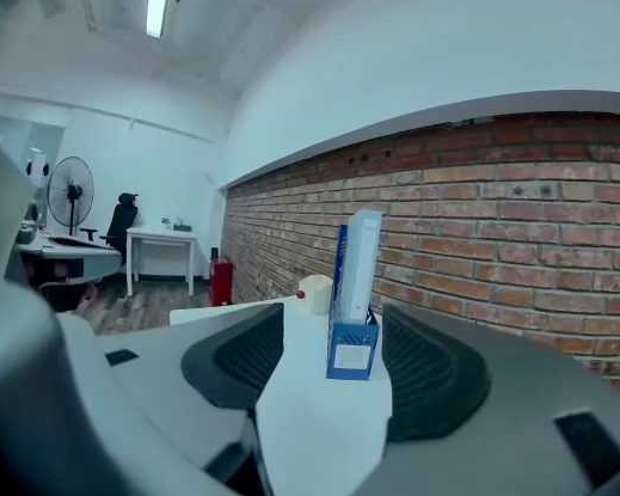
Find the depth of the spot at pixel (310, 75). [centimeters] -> 82.8 centimeters.
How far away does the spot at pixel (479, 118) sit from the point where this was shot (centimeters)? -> 33.2 centimeters.
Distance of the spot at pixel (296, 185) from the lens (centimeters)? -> 110.6 centimeters.
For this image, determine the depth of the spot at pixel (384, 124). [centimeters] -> 50.5 centimeters.
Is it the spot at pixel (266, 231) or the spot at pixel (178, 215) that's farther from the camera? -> The spot at pixel (178, 215).
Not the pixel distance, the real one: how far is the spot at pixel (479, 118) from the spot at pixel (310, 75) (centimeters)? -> 100.1 centimeters.
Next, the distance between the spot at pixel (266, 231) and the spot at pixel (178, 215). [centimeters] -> 187.9 centimeters.
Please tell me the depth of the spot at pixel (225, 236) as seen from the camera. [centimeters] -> 243.7 centimeters.
